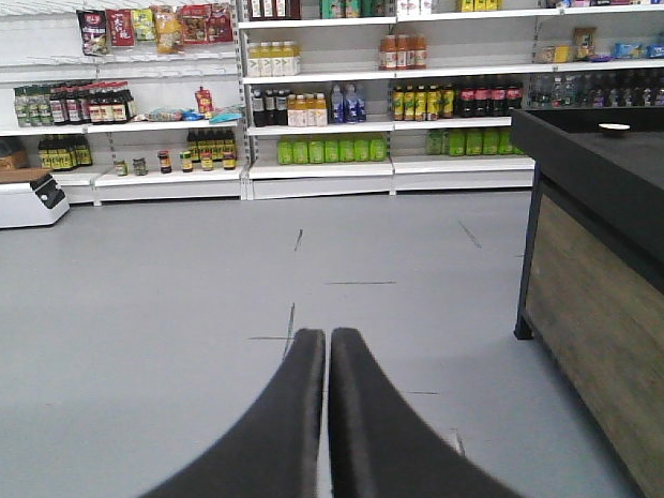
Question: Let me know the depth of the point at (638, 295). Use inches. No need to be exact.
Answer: about 43 inches

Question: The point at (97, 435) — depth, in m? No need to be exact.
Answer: about 1.48 metres

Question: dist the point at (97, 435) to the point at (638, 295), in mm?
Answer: about 1385 millimetres

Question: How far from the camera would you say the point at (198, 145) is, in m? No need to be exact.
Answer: about 3.48 metres

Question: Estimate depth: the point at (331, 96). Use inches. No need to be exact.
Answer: about 130 inches

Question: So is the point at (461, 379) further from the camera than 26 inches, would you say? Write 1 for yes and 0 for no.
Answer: 1

